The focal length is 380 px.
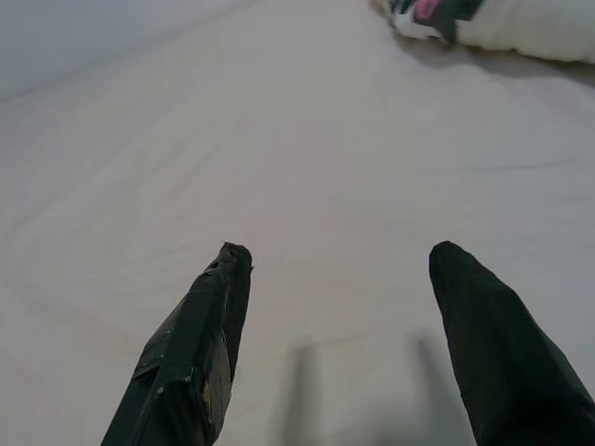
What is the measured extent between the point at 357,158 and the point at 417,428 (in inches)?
7.62

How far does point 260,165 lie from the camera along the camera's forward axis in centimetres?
33.7

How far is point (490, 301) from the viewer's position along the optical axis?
77 mm

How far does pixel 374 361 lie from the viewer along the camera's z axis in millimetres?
195

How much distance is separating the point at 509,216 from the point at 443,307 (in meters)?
0.15

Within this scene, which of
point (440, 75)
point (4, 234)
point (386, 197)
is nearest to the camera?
point (386, 197)

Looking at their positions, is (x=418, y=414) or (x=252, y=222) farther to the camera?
(x=252, y=222)

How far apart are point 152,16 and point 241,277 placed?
89.2 cm

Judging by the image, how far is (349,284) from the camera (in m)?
0.23

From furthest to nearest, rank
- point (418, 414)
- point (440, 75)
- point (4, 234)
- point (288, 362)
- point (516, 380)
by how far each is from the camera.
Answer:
point (4, 234) → point (440, 75) → point (288, 362) → point (418, 414) → point (516, 380)

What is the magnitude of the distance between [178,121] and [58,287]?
0.23 meters

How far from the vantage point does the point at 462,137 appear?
277mm

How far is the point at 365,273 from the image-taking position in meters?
0.23

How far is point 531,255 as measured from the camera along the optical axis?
0.671ft

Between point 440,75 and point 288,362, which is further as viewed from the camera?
point 440,75

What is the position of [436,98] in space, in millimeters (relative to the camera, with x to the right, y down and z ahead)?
(112, -104, 316)

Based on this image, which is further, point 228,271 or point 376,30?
point 376,30

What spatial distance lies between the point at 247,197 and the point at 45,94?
0.73m

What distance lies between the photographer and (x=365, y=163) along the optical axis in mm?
293

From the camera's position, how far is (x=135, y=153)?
0.43 metres

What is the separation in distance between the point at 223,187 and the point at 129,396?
282 mm

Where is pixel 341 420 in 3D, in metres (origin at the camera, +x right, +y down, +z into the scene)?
(0.019, 0.095, 0.184)

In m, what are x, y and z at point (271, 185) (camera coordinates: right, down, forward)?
(-0.024, -0.032, 0.313)
